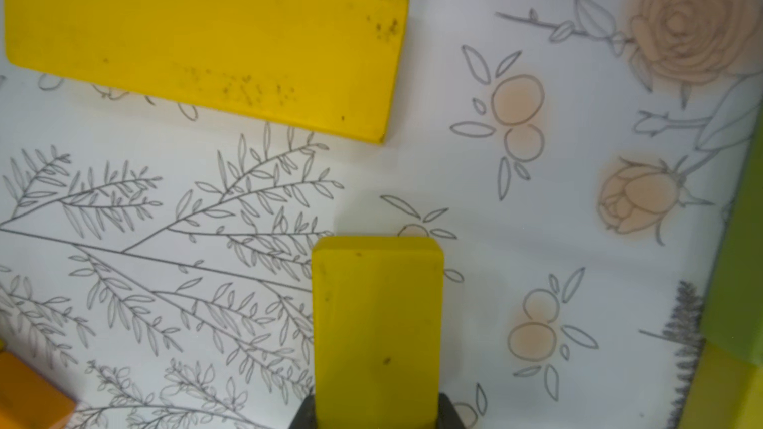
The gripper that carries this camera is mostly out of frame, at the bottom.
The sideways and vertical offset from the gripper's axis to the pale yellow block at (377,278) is 1 mm to the right and 43 mm up.
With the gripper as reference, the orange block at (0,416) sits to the left.
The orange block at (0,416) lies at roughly 94 mm from the camera.
